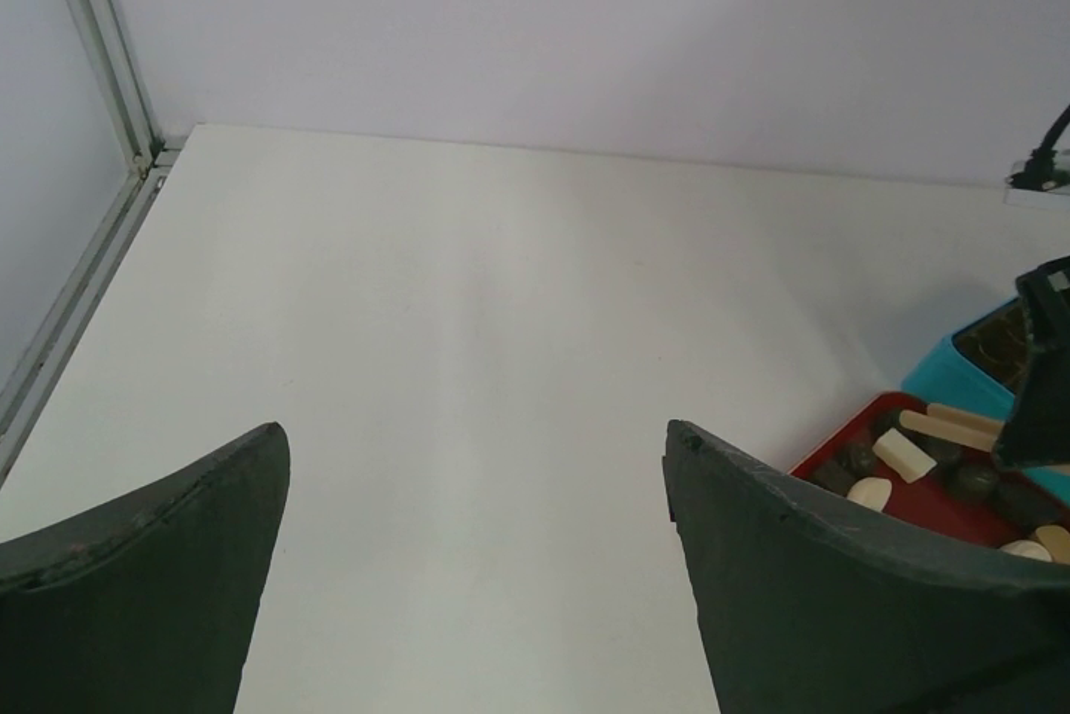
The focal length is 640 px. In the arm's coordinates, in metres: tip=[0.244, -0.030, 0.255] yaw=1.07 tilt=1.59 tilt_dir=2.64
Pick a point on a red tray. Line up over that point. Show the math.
Red tray: at (922, 505)
Going straight down, the gripper lands at: (437, 702)
Offset right in the picture ≈ 0.334 m
Offset up in the picture ≈ 0.127 m
Picture right, in the arm's axes = (cos(yaw), sin(yaw)) = (cos(1.07), sin(1.07)) = (0.480, 0.877)
Picture up, in the arm's axes = (-sin(yaw), cos(yaw)) = (-0.877, 0.480)
Move = offset right × picture right + offset up × picture up = 0.334 × (0.480, 0.877) + 0.127 × (-0.877, 0.480) = (0.049, 0.354) m
Target = tip + move = (0.244, -0.030) + (0.049, 0.354) = (0.293, 0.324) m
Length of the move = √(0.049² + 0.354²) = 0.357 m
Lined up before moving (within 0.02 m)? 0.357 ≥ 0.02, so no
